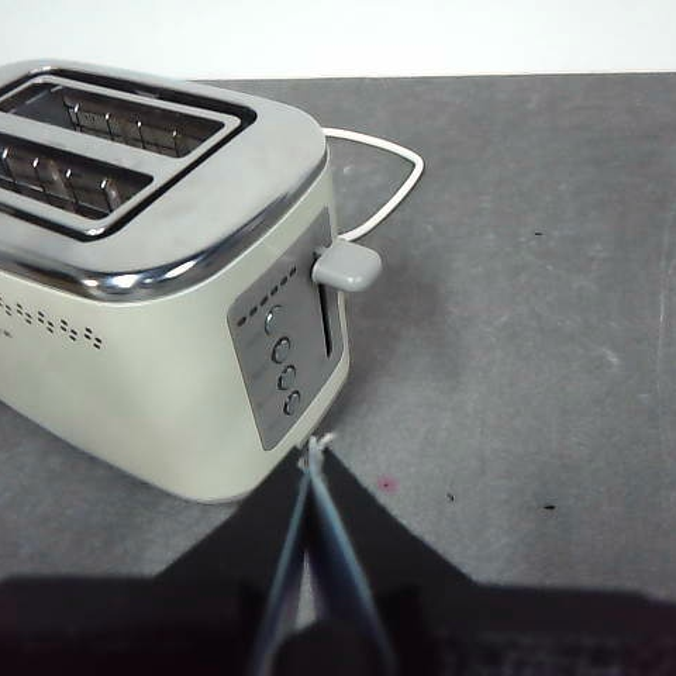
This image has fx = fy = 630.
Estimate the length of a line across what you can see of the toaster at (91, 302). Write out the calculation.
Actual size ~ 21.3 cm
Endpoints: (53, 432), (159, 79)
Apparent size = sqrt((159 - 53)**2 + (432 - 79)**2) = 369 px
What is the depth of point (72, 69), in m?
0.371
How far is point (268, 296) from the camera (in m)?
0.283
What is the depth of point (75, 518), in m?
0.376
